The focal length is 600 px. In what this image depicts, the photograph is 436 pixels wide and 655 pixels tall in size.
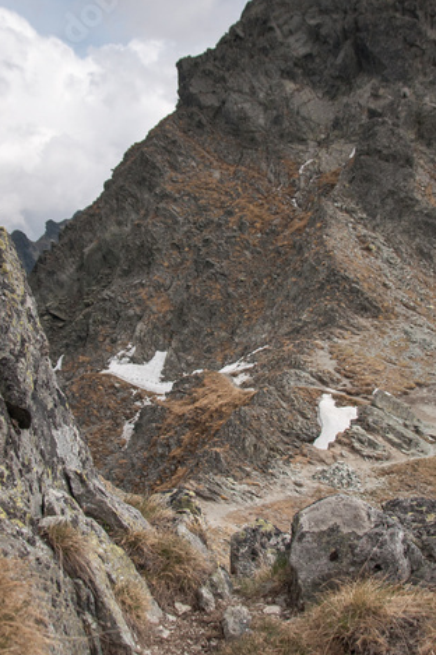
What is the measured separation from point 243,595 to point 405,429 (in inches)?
564

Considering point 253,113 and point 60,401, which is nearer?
point 60,401

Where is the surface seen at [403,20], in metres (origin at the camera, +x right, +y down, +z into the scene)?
(13.54, -22.62, 42.64)

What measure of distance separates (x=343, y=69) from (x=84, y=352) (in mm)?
28337

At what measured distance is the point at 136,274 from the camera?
40385 mm

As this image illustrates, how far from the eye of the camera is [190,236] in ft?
132

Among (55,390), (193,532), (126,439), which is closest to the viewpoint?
(55,390)

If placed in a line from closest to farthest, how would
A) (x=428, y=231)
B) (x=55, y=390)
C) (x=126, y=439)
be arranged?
(x=55, y=390), (x=126, y=439), (x=428, y=231)

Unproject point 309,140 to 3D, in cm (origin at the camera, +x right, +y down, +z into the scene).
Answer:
(666, -1384, 4325)

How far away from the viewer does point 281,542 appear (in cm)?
914

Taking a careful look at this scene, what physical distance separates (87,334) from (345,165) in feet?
66.7

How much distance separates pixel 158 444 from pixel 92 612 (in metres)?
16.0

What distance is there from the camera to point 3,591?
3.84 m

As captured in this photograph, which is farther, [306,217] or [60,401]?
[306,217]

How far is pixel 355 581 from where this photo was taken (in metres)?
6.03

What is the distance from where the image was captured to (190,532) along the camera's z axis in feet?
31.0

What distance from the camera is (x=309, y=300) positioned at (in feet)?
98.9

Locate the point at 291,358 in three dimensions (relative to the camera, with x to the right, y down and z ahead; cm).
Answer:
(278, 106, 2351)

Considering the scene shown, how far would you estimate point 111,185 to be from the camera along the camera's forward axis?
4514 cm

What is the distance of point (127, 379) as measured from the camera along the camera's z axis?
111 ft

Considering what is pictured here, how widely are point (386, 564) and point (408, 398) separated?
17881 mm

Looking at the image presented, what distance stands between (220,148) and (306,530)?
40.3m

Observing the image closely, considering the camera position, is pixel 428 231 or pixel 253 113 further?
pixel 253 113
